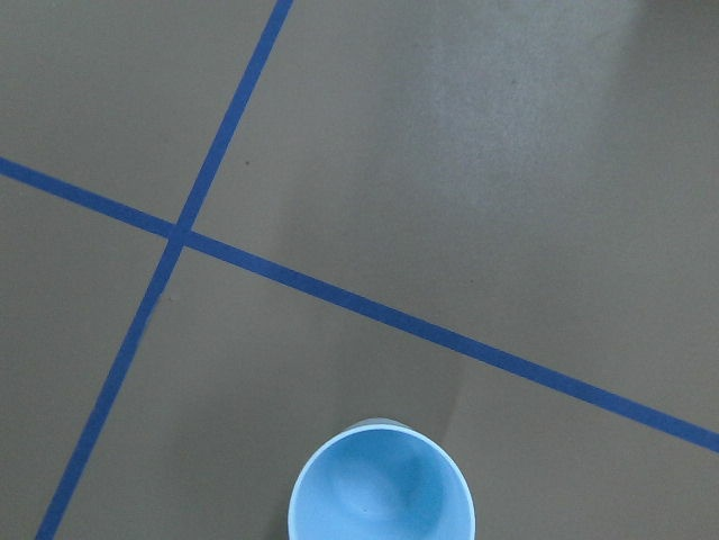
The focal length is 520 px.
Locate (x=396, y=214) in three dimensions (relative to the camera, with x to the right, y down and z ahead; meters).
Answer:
(0.020, -0.030, 0.287)

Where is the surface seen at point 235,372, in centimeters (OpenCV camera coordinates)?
(-6.8, 5.7, 28.3)

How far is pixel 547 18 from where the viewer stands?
29.5 cm

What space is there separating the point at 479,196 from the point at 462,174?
0.60 inches

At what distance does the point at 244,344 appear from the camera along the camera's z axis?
0.28m

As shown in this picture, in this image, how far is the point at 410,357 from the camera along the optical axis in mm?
281

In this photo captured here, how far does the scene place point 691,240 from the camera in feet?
0.93

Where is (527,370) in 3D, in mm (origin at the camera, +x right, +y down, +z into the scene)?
(90, 55, 280)

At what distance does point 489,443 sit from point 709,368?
12.6 cm

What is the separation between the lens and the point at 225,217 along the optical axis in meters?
0.29

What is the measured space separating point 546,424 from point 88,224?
0.28m

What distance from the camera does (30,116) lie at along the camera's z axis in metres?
0.30

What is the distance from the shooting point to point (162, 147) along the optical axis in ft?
0.96

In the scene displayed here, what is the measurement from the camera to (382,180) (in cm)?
28.9

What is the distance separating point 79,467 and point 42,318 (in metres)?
0.08

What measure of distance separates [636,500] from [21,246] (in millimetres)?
363

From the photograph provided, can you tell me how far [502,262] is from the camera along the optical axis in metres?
0.28

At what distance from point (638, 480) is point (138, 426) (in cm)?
27.0
